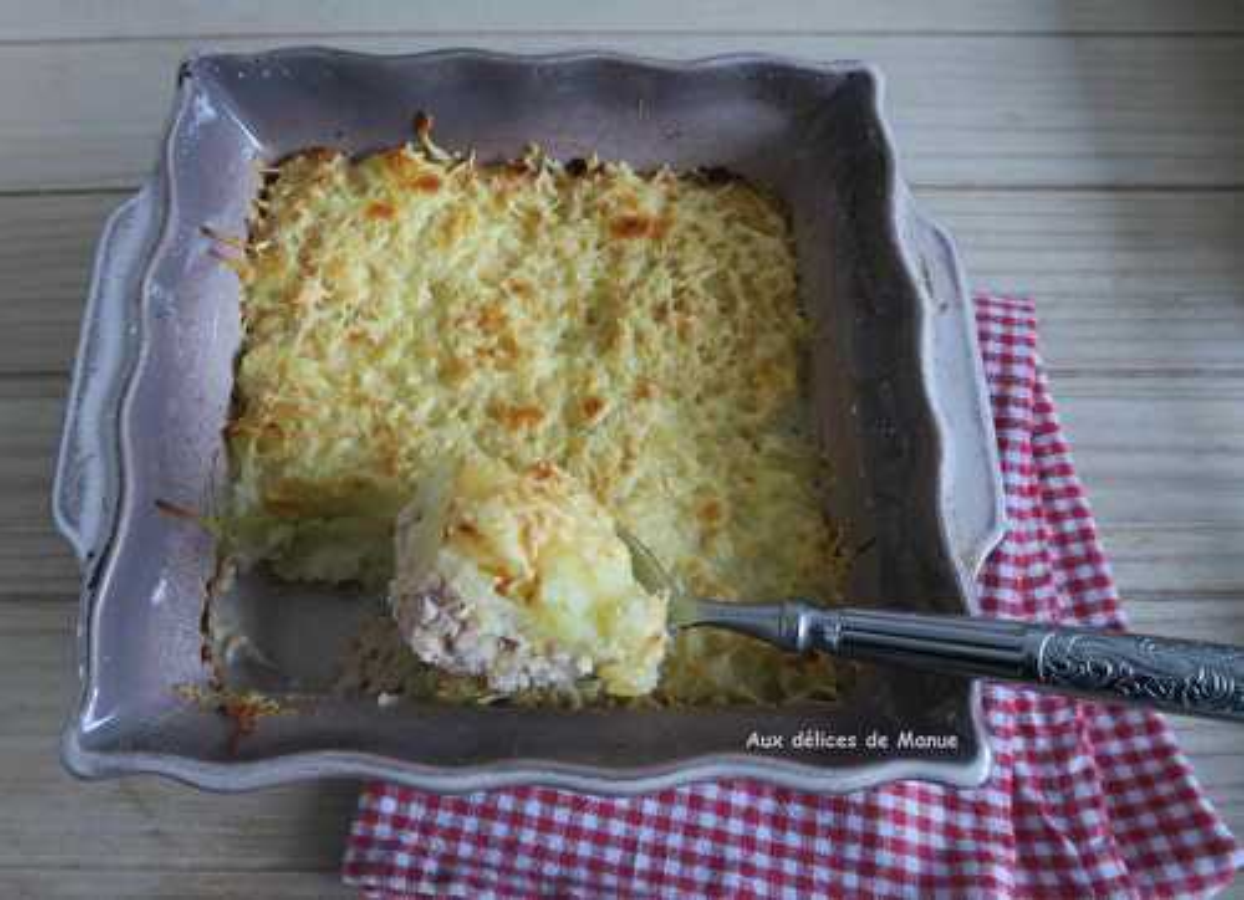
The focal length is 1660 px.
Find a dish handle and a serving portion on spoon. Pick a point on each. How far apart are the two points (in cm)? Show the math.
Dish handle: at (959, 394), depth ≈ 50.7 cm
Serving portion on spoon: at (523, 583), depth ≈ 43.9 cm
Offset in the image plane ≈ 13.9 cm
Depth offset = 50.7 - 43.9 = 6.8 cm
Total distance = √(offset in the image plane² + depth offset²) = √(13.9² + 6.8²) = 15.5 cm
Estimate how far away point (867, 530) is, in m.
0.489
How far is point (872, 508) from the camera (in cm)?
48.9
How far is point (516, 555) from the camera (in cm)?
43.9
